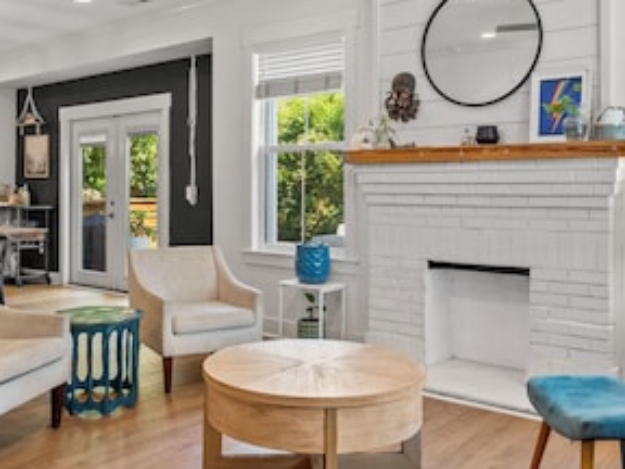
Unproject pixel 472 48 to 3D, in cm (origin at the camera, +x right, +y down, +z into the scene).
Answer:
(96, -114, 422)

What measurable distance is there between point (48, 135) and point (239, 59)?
3708mm

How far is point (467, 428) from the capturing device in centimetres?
355

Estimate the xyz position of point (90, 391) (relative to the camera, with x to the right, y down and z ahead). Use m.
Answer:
(-1.16, 0.81, 3.59)

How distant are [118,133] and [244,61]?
245 centimetres

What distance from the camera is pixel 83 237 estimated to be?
26.0ft

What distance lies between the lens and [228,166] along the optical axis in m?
5.66

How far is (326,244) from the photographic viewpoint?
5151mm

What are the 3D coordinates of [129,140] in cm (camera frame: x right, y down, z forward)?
(-198, -102, 726)

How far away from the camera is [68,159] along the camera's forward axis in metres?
7.92

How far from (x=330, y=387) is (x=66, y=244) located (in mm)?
6204

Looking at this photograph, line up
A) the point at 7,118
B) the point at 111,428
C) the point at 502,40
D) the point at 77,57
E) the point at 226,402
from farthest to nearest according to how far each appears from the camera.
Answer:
the point at 7,118 > the point at 77,57 > the point at 502,40 > the point at 111,428 > the point at 226,402

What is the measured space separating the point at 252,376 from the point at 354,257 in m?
2.30

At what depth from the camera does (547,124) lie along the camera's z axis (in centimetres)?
395

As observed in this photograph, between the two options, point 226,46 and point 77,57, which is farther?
point 77,57

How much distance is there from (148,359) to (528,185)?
273 cm

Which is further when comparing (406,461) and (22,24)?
(22,24)

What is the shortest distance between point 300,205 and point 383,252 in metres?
1.02

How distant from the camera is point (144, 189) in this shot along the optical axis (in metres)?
7.17

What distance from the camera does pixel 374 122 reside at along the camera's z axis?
4.55 m

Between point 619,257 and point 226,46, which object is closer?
point 619,257

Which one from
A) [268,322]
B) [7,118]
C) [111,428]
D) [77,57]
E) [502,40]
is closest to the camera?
[111,428]

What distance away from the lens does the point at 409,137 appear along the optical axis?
4516mm
